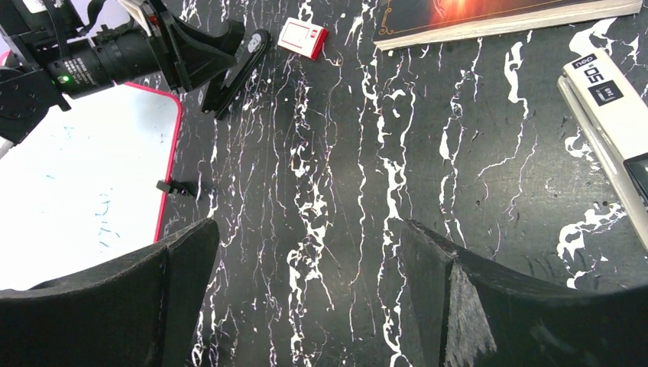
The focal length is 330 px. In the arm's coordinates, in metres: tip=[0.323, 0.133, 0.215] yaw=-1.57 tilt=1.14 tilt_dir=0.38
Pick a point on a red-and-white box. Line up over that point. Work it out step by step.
Red-and-white box: at (302, 37)
Where the gripper would land: (450, 228)
Error right in the picture ≈ -0.165 m
Error up in the picture ≈ 0.242 m
Picture right, in the arm's axes = (cos(yaw), sin(yaw)) = (cos(-1.57), sin(-1.57)) = (0.001, -1.000)
Picture up, in the arm's axes = (-sin(yaw), cos(yaw)) = (1.000, 0.001)
Move = error right × picture right + error up × picture up = -0.165 × (0.001, -1.000) + 0.242 × (1.000, 0.001) = (0.242, 0.165) m
New position = tip + move = (0.323, 0.133) + (0.242, 0.165) = (0.565, 0.298) m
Distance to move = √(0.242² + 0.165²) = 0.293 m
Already lined up (within 0.02 m)? 0.293 ≥ 0.02, so no
